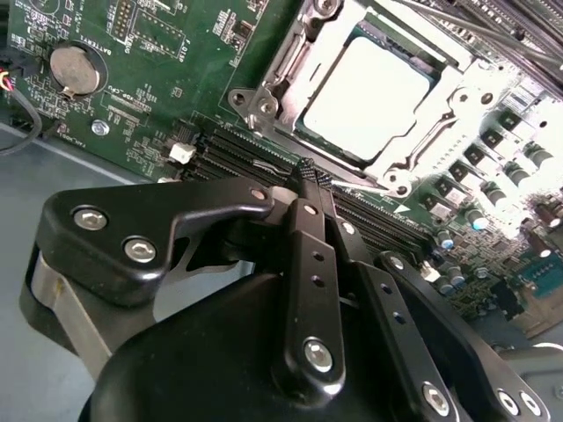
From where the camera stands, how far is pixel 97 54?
0.147m

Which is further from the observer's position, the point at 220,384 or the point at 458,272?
the point at 458,272

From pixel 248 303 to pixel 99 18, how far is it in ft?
0.439

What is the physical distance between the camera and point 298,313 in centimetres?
7.0

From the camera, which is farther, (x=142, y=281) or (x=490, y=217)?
(x=490, y=217)

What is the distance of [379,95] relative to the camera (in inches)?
5.70

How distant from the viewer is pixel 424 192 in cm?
18.2

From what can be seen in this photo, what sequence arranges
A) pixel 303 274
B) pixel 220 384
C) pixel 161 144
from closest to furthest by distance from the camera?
pixel 220 384 → pixel 303 274 → pixel 161 144

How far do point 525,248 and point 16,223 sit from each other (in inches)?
11.57

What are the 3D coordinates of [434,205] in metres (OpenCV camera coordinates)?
(0.079, -0.002, 0.178)

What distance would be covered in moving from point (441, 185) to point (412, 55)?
0.069 meters

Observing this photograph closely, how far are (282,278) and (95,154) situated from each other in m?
0.138

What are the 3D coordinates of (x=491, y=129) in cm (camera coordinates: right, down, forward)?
(9.8, -3.7, 16.1)

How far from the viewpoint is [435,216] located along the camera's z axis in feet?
0.625

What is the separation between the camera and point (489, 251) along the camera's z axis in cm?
20.4

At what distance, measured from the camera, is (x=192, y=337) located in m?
0.063

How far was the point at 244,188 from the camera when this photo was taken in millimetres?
113

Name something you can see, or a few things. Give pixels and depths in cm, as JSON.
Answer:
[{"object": "coin battery", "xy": [75, 69], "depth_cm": 14.6}, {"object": "cpu", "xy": [365, 92], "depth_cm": 14.4}]
